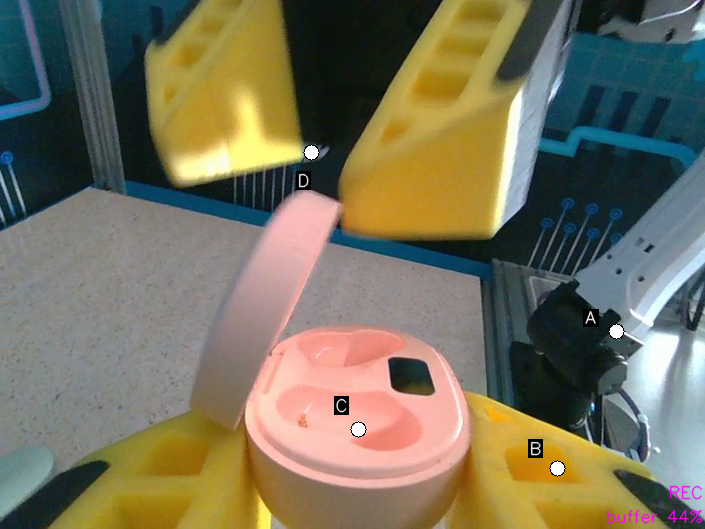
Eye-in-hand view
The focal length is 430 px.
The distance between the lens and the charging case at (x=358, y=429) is 0.07 m.
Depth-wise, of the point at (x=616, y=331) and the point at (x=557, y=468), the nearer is the point at (x=557, y=468).
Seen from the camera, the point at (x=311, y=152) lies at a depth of 0.16 m.
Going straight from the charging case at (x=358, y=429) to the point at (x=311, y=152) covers 0.11 m.
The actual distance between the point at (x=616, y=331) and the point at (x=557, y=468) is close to 0.35 m.
